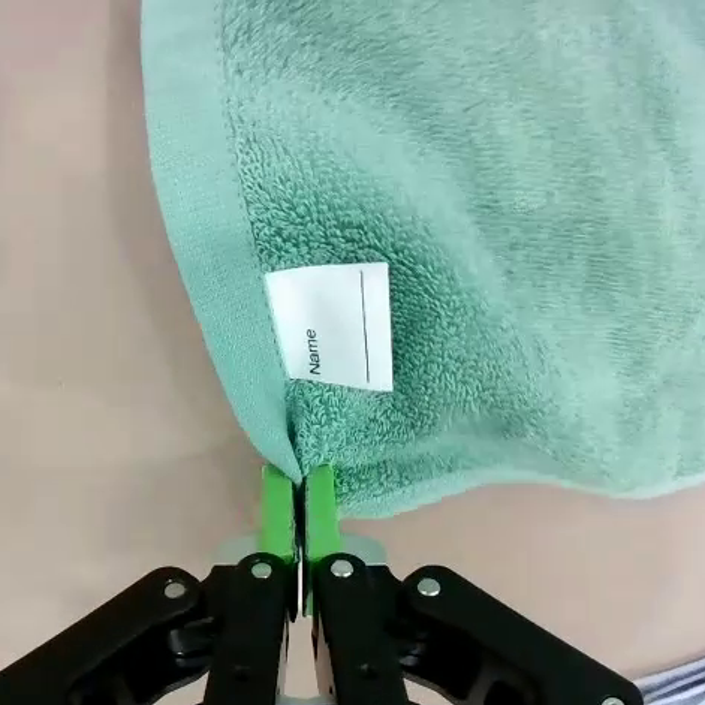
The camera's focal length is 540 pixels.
The width of the white name label at x=330, y=327 is 0.029 meters.
The estimated depth of the towel at x=470, y=225 from the camera is 0.138 meters.
The real-world distance between the towel at x=470, y=225 and the white name label at x=330, y=327 is approximately 0.049 meters.
